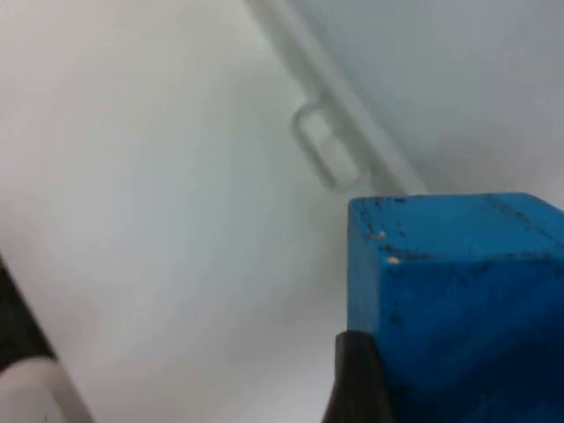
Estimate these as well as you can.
Between point 327,256 and the block at 458,291, the one more in the foreground is the block at 458,291.
The depth of point 429,295 is 4 inches.
Measured in 3D, the distance from point 359,48 to point 429,295 is 14 inches.
Point 359,48 has a depth from the camera of 17 inches.
From the viewpoint of this photo, point 278,270 is 15 inches away.
The distance between the lens and point 523,72 is 16 inches.
Looking through the camera, point 123,306 is about 15 inches away.
